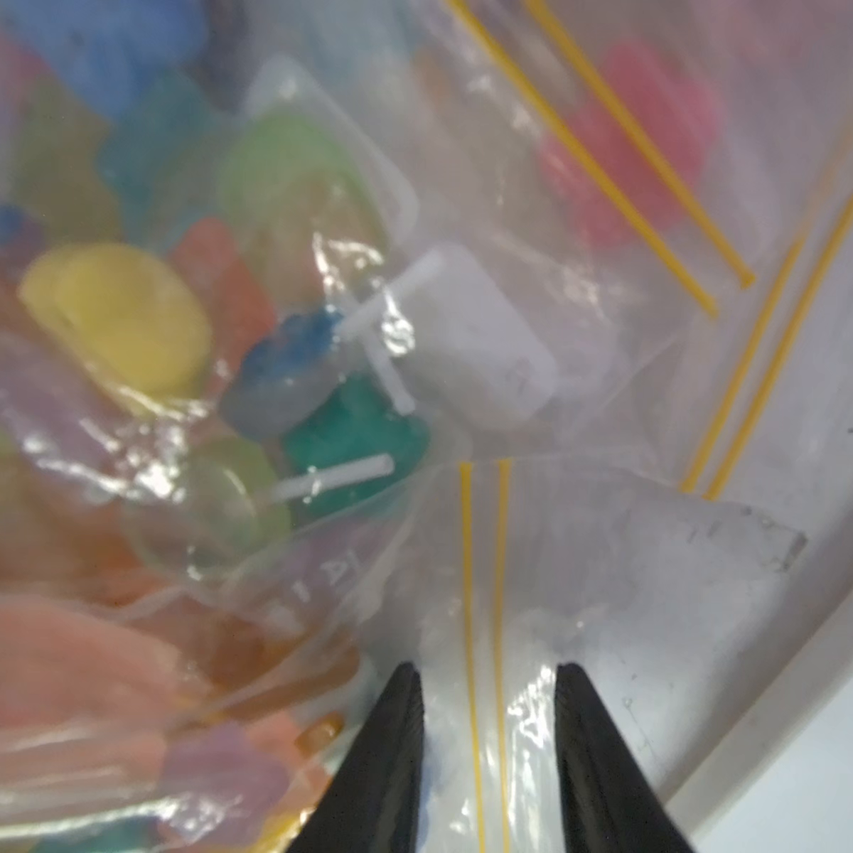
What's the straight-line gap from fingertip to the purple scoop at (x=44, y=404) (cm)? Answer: 8.4 cm.
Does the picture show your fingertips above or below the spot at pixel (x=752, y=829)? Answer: Above.
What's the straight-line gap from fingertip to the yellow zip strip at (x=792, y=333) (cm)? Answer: 8.3 cm.
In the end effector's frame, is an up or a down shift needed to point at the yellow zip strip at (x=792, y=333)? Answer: Up.
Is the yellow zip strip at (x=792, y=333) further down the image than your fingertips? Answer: No.
